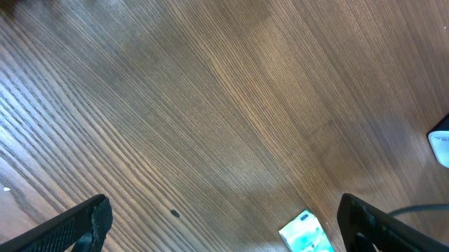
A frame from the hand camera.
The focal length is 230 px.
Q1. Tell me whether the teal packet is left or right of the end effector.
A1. right

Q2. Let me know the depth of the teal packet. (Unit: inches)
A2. about 12.1 inches

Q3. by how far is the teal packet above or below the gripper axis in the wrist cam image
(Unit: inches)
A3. down by 7.7 inches

